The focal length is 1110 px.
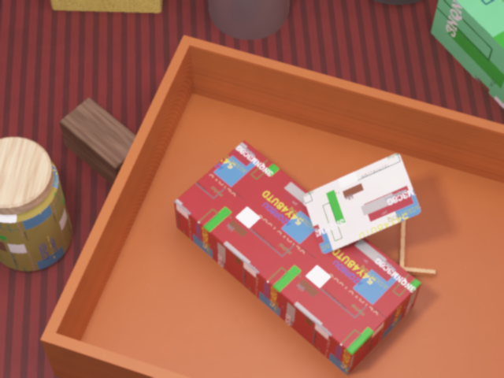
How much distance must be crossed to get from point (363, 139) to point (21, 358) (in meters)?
0.351

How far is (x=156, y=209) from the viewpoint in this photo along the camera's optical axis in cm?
95.5

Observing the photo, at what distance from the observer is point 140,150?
900mm

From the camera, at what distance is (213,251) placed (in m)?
0.918

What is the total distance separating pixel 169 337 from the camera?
0.895 metres

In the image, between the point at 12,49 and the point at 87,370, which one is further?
the point at 12,49

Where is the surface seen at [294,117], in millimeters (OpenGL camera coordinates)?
(38, 64, -995)

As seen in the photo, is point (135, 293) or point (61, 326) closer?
point (61, 326)

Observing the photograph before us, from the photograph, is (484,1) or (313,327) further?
(484,1)

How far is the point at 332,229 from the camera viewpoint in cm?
88.5

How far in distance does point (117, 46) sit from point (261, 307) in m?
0.301

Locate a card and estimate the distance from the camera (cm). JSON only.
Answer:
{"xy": [361, 203], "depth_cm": 88.1}

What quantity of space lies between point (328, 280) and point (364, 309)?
0.120ft

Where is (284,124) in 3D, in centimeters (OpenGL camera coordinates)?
(3.0, 5.8, -100.1)

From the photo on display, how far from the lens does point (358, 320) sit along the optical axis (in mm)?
855

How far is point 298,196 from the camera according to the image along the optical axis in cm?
91.0

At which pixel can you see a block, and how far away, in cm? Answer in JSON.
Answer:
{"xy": [97, 138], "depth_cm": 94.7}

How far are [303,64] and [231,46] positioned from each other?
0.071 m

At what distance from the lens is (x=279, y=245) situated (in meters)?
0.887
